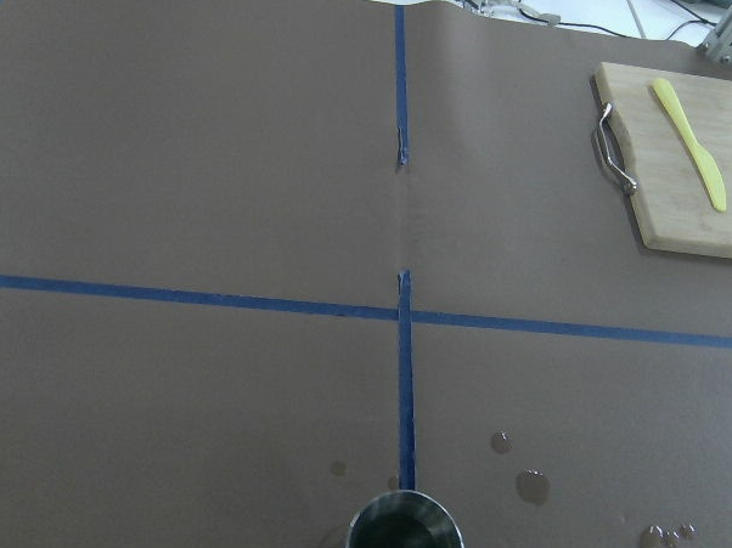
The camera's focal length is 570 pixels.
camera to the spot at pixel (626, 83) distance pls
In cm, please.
58.5 centimeters

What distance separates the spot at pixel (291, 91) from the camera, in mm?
532 millimeters

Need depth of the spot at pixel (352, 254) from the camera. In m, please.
0.441 meters

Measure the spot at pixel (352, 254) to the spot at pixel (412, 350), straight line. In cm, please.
9.1 centimeters

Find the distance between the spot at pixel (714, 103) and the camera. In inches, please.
23.1 inches

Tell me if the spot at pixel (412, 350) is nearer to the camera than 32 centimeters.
no

